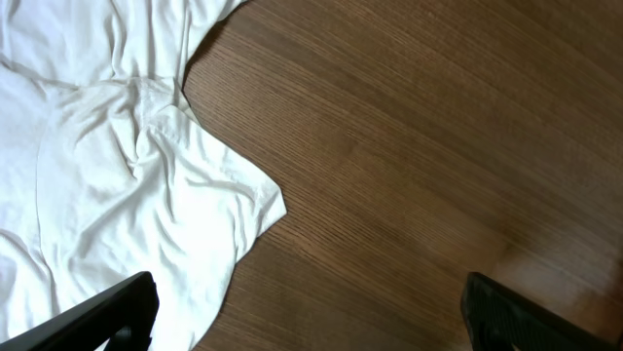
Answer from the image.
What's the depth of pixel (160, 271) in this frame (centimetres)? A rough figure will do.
~23 centimetres
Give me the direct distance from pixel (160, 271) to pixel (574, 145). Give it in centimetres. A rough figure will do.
~37 centimetres
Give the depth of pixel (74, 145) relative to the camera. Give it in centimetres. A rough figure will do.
~21 centimetres
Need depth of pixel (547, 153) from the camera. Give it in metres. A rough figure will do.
~0.28 metres
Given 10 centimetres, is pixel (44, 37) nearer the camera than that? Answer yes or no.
no
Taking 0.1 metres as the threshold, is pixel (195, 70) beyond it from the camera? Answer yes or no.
yes
